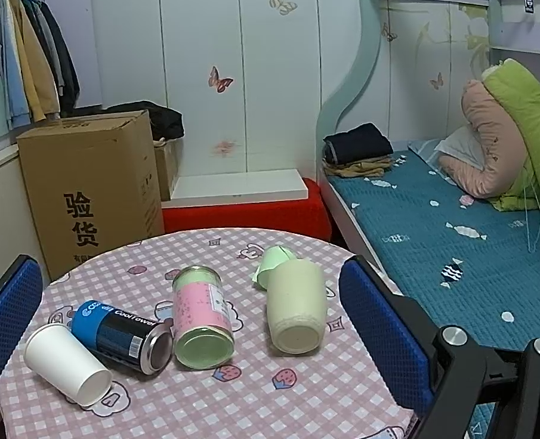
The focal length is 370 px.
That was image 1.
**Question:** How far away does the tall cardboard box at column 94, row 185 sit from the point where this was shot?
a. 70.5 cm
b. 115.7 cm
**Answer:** b

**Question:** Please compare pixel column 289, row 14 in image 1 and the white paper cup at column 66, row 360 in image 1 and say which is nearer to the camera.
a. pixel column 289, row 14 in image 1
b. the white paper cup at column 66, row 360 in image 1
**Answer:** b

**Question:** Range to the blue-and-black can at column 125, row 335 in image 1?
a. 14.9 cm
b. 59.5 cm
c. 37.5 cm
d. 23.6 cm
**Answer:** c

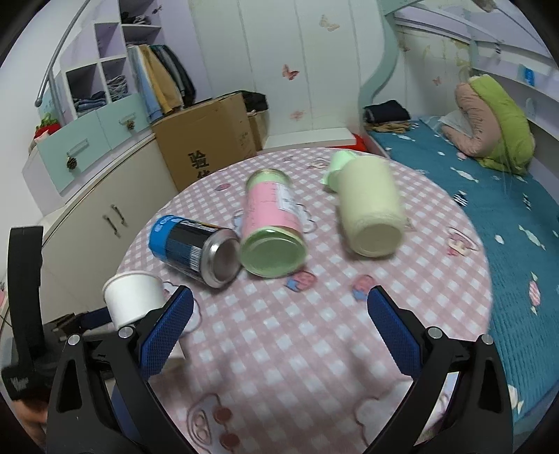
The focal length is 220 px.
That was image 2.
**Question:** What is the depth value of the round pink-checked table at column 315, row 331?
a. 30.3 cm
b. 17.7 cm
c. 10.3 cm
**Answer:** b

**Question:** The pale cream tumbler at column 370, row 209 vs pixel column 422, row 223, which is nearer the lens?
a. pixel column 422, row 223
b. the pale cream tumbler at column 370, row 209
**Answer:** b

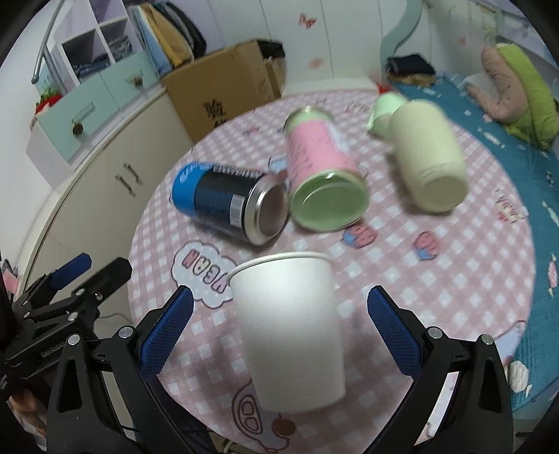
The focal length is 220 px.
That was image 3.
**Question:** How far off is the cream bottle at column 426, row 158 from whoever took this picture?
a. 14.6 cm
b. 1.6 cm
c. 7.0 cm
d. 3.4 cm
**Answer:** a

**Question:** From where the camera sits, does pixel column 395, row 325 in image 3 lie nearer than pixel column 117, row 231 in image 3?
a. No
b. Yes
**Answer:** b

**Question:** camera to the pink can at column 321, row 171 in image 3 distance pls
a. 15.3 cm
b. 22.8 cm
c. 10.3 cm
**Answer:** a

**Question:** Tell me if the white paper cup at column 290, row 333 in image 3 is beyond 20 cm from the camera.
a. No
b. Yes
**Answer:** a

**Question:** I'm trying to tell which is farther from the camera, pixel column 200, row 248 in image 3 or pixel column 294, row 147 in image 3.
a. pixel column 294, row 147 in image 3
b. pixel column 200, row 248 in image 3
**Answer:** b

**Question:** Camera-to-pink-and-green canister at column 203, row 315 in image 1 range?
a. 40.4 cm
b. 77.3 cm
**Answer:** a

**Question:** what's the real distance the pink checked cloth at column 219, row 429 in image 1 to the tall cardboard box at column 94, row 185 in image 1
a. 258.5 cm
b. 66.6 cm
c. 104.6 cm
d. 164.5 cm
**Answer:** c

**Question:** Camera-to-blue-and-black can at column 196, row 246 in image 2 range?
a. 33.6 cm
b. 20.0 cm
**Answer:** b

